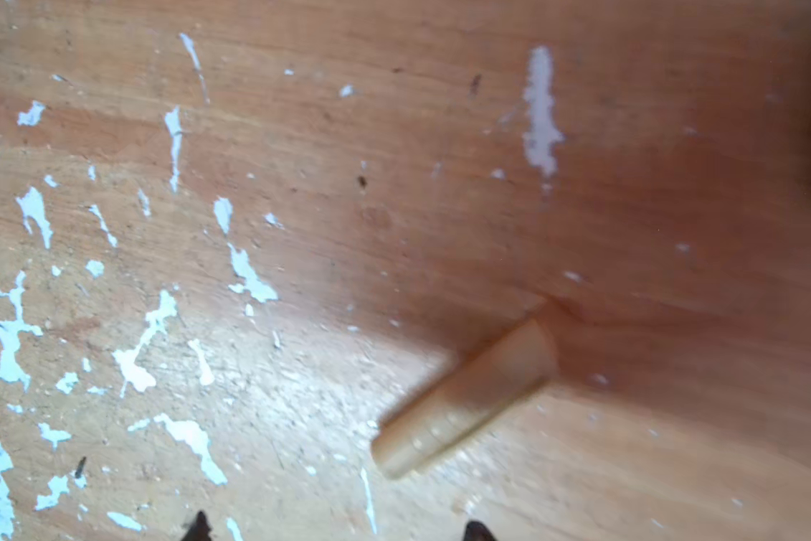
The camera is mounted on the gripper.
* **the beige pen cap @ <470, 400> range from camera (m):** 0.128
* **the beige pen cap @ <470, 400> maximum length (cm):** 6.0
